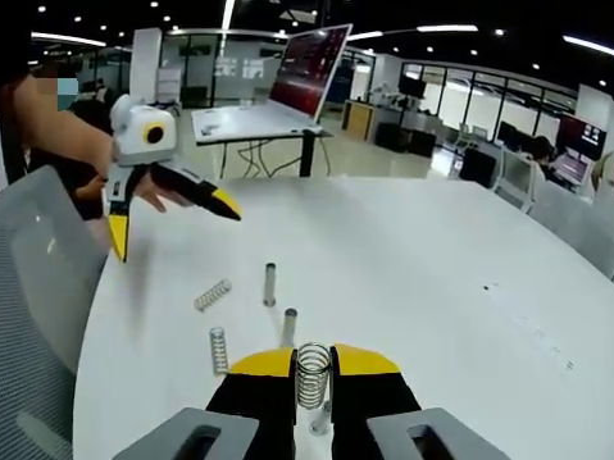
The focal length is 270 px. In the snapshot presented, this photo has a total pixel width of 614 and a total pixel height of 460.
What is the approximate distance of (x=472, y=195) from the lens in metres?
0.833

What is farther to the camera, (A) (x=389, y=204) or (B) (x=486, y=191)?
(B) (x=486, y=191)

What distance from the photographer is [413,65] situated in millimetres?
5176

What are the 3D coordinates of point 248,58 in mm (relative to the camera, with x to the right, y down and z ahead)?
(-1202, -3534, 4709)

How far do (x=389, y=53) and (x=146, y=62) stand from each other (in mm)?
5282

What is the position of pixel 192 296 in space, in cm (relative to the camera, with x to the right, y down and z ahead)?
(-14.1, 8.3, 31.0)

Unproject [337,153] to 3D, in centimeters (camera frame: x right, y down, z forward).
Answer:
(46.6, -116.3, 398.9)

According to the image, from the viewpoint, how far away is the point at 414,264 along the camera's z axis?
16.88 inches

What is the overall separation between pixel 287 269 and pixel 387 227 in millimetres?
248

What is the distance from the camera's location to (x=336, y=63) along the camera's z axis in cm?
46.8

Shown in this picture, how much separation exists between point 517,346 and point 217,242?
48.4cm

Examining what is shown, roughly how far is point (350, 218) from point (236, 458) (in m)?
0.518

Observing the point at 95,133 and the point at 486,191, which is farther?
the point at 486,191

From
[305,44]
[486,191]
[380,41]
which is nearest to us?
[305,44]

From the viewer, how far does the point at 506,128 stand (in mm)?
3921

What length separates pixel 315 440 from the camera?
181 millimetres

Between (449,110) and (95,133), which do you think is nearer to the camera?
(95,133)

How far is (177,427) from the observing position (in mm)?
50

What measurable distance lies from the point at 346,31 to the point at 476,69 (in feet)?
19.972

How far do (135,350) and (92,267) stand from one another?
166mm

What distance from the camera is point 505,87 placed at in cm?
398.0

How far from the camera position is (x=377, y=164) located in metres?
3.789

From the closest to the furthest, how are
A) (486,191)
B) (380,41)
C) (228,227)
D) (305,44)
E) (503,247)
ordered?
(228,227)
(503,247)
(305,44)
(486,191)
(380,41)
